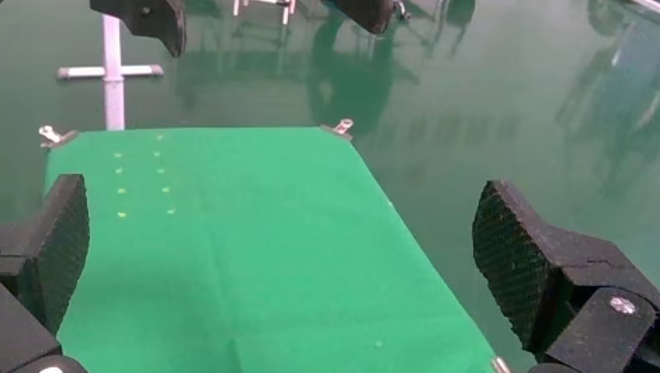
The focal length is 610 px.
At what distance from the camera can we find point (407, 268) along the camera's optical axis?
2.964 ft

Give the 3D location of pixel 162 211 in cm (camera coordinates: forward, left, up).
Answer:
(95.7, 27.0, -4.0)

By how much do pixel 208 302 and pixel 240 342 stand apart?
0.269 feet

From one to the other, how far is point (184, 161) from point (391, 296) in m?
0.45

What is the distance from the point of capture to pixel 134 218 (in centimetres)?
93.8

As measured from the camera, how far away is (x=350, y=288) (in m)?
0.86

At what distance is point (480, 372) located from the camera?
30.22 inches

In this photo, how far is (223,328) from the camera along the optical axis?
2.544 ft

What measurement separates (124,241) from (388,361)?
417mm

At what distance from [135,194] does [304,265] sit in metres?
0.32

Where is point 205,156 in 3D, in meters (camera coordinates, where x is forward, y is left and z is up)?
(1.099, 0.228, 0.055)

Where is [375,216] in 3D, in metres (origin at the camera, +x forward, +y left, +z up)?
(0.994, -0.068, -0.047)

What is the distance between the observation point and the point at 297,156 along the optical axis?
1121mm

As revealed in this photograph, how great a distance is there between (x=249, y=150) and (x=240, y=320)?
40.9 cm

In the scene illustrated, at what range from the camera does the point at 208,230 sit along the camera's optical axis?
92.8 cm

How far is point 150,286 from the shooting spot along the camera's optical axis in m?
0.82

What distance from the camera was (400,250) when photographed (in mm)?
932
